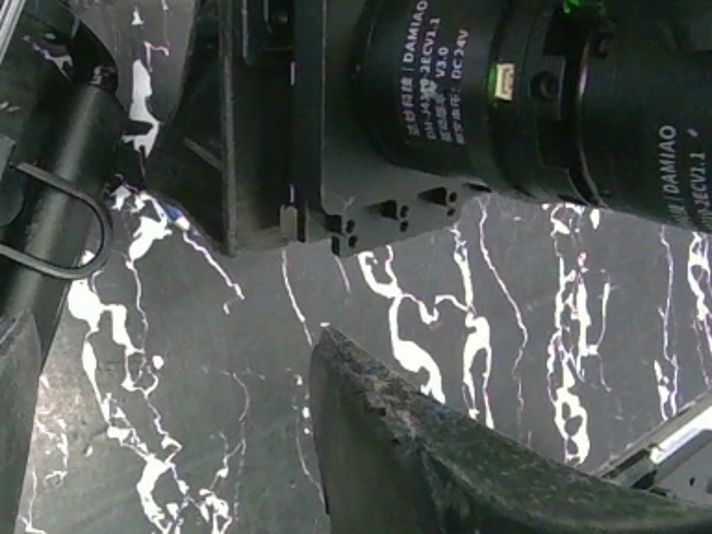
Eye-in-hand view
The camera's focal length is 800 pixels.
Input: Estimate depth: the spot at pixel (x=62, y=95). Use centimetres.
Output: It's 23.6 centimeters away.
Input: Estimate depth: the spot at pixel (x=199, y=460). Use centimetres.
Output: It's 29.1 centimeters away.
Input: Estimate depth: the spot at pixel (x=533, y=369). Use centimetres.
Output: It's 43.3 centimeters away.
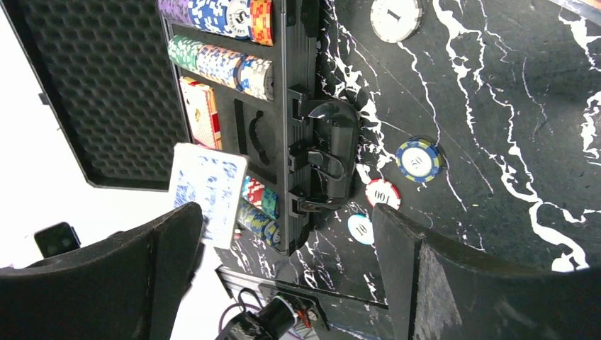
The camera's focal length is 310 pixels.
Input: Estimate depth: the spot at pixel (x=449, y=110). Use centimetres.
Output: It's 23.9 centimeters away.
Input: Estimate depth: the spot at pixel (x=267, y=214). Use centimetres.
Output: It's 38.2 centimeters away.
Input: Estimate depth: the spot at pixel (x=295, y=191). Use centimetres.
Output: It's 35.2 centimeters away.
